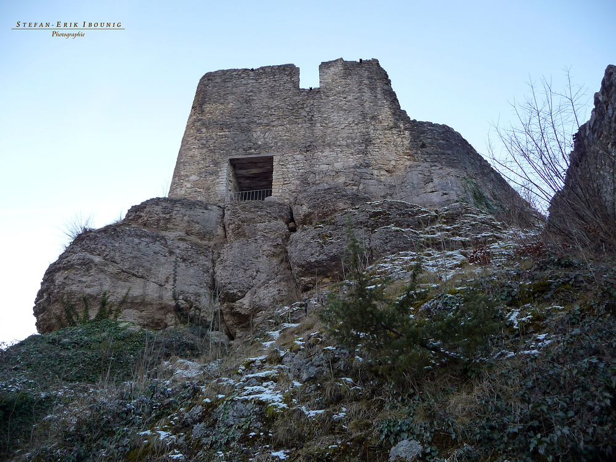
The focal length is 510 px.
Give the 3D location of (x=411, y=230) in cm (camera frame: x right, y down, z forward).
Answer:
(173, -2, 850)

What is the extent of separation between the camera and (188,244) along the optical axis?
30.6 feet

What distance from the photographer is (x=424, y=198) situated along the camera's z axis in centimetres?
994

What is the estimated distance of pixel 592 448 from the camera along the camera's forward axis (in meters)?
3.18

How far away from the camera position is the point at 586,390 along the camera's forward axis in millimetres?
3561

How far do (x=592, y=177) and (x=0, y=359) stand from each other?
8104 mm

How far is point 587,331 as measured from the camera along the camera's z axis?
4.16m

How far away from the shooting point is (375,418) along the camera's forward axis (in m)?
4.24

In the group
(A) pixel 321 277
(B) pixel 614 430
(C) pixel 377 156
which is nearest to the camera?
(B) pixel 614 430

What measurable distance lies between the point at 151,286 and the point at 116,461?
4.07 metres

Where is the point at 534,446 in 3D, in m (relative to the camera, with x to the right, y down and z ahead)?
(1.51, 1.44, 3.38)

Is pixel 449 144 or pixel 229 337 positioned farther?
pixel 449 144

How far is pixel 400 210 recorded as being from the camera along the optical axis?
8883mm

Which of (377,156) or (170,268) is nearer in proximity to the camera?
(170,268)

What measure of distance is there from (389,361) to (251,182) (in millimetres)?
8044

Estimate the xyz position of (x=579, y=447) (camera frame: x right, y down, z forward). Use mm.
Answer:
(1712, 1363, 3193)

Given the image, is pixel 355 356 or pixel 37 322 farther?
pixel 37 322

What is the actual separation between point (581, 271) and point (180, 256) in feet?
20.8

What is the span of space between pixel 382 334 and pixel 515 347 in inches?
46.5

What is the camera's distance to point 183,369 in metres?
6.30

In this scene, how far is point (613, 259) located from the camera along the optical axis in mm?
5398

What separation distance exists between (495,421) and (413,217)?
213 inches

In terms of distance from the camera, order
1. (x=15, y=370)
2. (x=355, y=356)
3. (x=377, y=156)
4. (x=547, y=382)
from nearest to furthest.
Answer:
(x=547, y=382) < (x=355, y=356) < (x=15, y=370) < (x=377, y=156)
